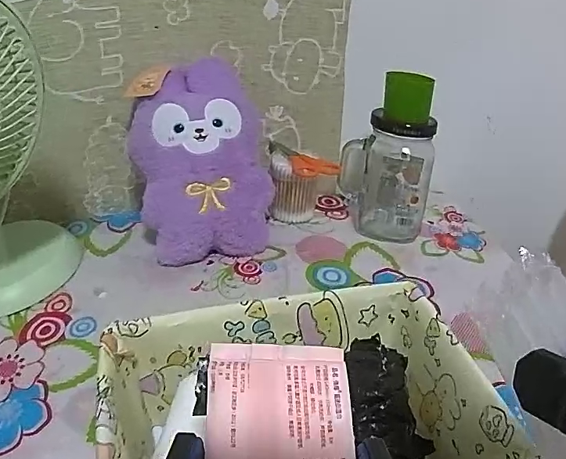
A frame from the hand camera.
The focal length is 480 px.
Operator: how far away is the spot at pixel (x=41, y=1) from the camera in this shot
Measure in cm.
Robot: Estimated at 44.2 cm.
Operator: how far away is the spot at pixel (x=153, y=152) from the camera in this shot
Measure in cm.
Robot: Estimated at 46.9 cm.
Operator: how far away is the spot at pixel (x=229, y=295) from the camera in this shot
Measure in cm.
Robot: Estimated at 44.0 cm.
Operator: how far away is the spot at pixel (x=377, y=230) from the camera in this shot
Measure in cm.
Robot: Estimated at 53.2 cm.
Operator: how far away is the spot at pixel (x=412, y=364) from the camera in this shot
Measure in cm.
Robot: Estimated at 28.4 cm.
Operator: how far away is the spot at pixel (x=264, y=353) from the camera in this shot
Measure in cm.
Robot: Estimated at 13.1 cm.
